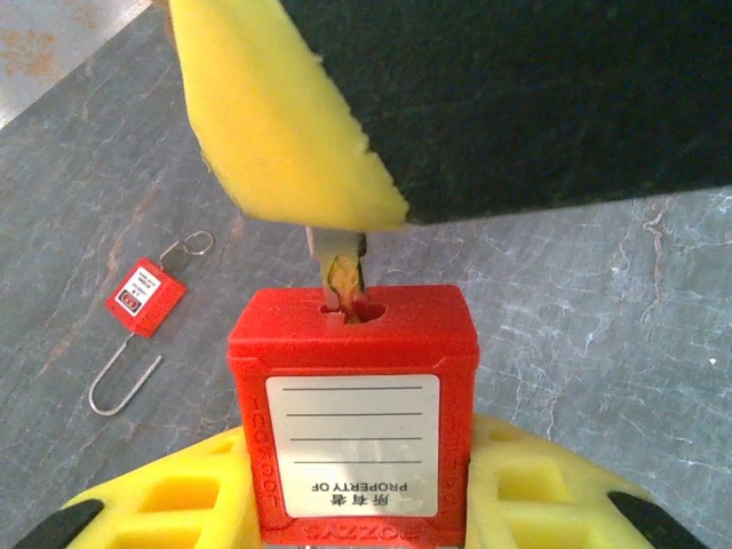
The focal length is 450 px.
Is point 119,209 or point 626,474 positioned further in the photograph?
point 119,209

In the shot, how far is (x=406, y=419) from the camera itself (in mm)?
70

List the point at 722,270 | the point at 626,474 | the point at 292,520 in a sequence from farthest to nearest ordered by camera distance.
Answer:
the point at 722,270, the point at 626,474, the point at 292,520

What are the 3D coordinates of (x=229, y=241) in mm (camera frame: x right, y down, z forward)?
(-99, -26, 341)

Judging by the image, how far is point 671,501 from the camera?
0.21 metres

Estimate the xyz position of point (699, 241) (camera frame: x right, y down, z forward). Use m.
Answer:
(0.190, -0.019, 0.250)

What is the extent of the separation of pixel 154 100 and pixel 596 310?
0.43m

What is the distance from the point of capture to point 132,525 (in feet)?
0.19

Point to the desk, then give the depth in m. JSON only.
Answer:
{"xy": [595, 309], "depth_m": 0.251}

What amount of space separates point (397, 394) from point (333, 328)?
0.046ft

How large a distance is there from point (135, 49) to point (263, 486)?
0.55 m

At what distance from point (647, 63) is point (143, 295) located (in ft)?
1.09

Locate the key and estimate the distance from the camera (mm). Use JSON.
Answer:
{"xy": [340, 261], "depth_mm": 71}

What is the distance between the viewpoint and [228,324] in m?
0.31

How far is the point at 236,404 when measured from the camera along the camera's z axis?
285 millimetres

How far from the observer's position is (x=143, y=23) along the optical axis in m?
0.50

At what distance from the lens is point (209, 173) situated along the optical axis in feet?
1.24

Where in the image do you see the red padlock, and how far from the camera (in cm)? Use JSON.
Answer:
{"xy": [352, 400], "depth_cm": 6.9}

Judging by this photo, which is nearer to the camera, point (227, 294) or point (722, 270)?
point (722, 270)

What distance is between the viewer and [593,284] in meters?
0.26
